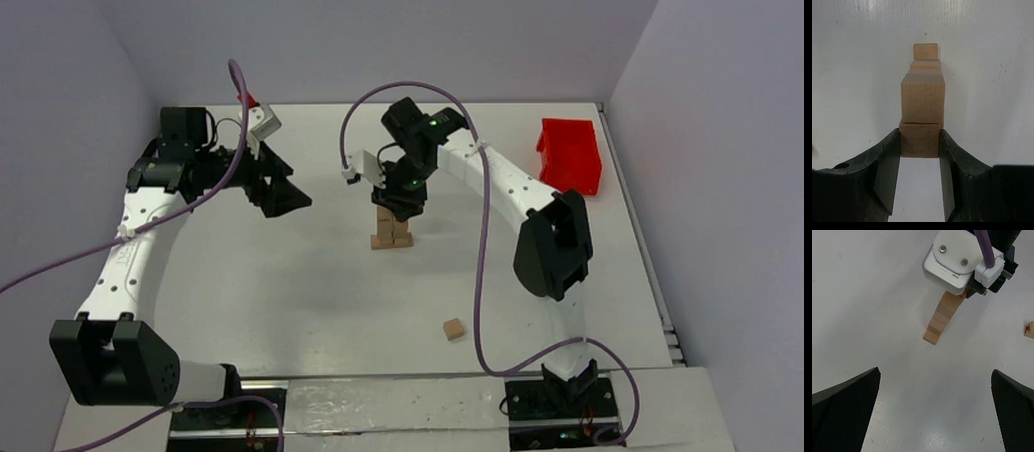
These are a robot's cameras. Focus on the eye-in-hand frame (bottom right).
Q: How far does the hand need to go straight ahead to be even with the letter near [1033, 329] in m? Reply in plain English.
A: Something like 0.247 m.
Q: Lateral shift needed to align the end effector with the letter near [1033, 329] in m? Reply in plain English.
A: About 0.218 m right, I think.
